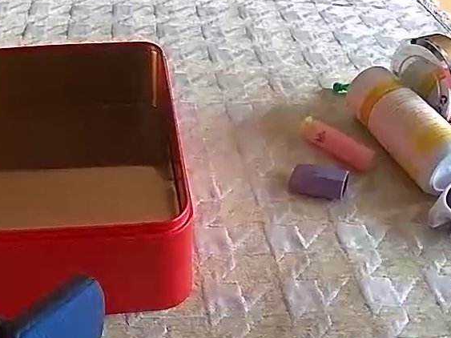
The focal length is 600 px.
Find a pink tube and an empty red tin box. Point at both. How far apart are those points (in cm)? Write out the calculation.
Pink tube: at (337, 143), depth ≈ 42.5 cm
Empty red tin box: at (17, 246), depth ≈ 25.2 cm
Difference in the image plane ≈ 16.5 cm
Depth difference = 42.5 - 25.2 = 17.3 cm
Total distance = √(difference in the image plane² + depth difference²) = √(16.5² + 17.3²) = 23.9 cm
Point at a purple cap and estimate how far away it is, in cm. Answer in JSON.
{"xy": [319, 182], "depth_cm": 38.7}
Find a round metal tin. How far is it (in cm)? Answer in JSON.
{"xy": [437, 78], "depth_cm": 43.7}
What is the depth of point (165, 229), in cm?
27.3
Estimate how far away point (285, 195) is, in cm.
39.2
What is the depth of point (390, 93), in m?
0.431
